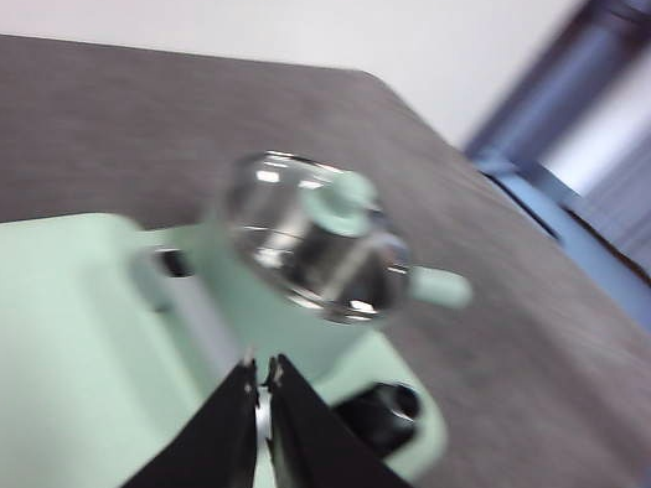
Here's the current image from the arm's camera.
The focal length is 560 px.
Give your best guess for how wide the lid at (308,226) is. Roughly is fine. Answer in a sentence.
The real width of the lid at (308,226) is roughly 139 mm.

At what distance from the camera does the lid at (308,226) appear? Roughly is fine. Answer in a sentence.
The range from the camera to the lid at (308,226) is 391 mm.

